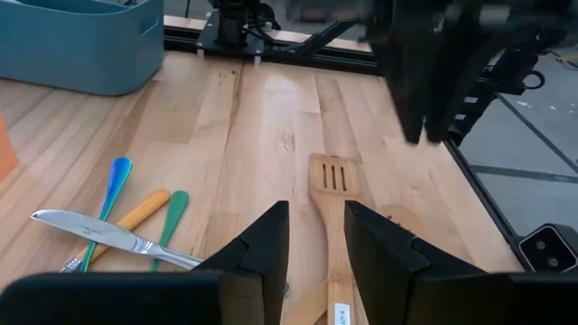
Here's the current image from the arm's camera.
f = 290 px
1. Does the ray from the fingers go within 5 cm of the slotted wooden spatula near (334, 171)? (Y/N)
N.
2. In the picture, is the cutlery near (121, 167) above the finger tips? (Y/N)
Y.
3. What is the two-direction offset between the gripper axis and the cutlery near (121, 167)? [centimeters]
18.7 cm to the left, 5.0 cm down.
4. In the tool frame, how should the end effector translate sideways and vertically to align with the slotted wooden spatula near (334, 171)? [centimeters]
4.4 cm to the right, 7.9 cm down.
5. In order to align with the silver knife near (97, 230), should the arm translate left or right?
Left.
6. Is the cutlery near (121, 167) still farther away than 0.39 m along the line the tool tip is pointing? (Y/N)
N.
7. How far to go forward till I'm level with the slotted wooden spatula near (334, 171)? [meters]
About 0.254 m.
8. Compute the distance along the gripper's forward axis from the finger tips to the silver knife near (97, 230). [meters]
About 0.122 m.
